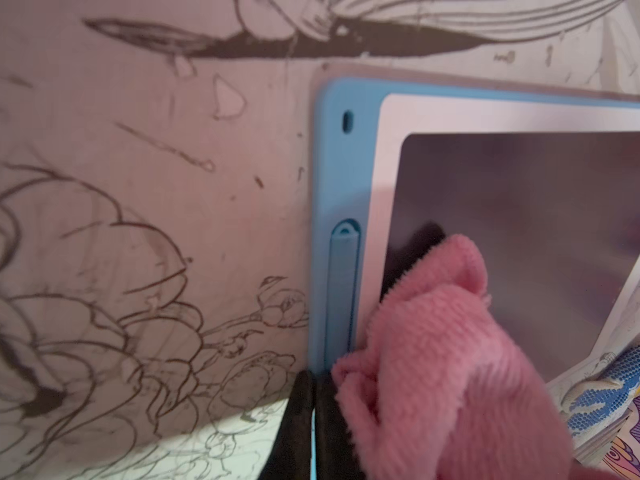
Of the point at [15, 113] and the point at [581, 17], the one farther from the camera is the point at [581, 17].
The point at [470, 193] lies at a distance from the point at [15, 113] of about 10.3 cm.
The point at [470, 193] is at a depth of 8.4 cm.
From the viewpoint of this photo, the point at [390, 165] is 6.9 cm away.
Looking through the camera, the point at [287, 240] is about 6.7 cm away.
The point at [476, 212] sits 8.9 cm from the camera.
Seen from the camera, the point at [609, 120] lies at a depth of 10.0 cm.
